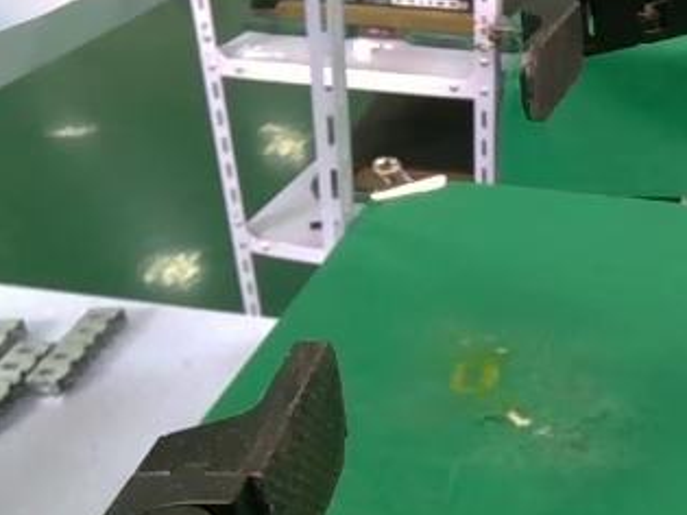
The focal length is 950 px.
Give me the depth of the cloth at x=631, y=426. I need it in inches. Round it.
23 inches
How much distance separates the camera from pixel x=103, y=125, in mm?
3044 millimeters
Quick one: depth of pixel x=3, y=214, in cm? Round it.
260 centimeters
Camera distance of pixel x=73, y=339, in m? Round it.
0.84 meters
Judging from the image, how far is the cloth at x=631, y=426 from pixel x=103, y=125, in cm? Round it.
265 centimeters
